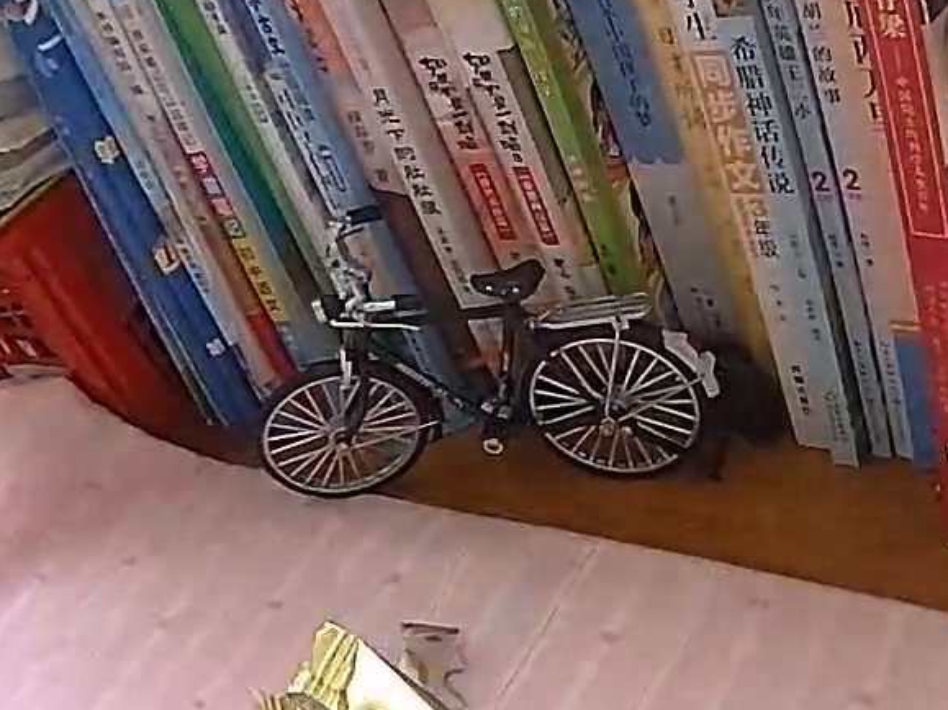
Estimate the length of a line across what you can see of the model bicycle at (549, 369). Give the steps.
True span ≈ 16.3 cm
Opposite edges: (277, 390), (710, 357)
Span in pixels = √((710 − 277)² + (390 − 357)²) = 434 px
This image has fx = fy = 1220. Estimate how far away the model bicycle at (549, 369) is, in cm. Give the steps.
Distance from the camera = focal length × true span / span in pixels = 1220 × 16.3 / 434 = 45.8 cm
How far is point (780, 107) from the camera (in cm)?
33.3
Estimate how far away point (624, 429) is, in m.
0.443
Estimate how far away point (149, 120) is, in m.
0.428
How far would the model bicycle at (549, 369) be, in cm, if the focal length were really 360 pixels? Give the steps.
Distance from the camera = focal length × true span / span in pixels = 360 × 16.3 / 434 = 13.5 cm
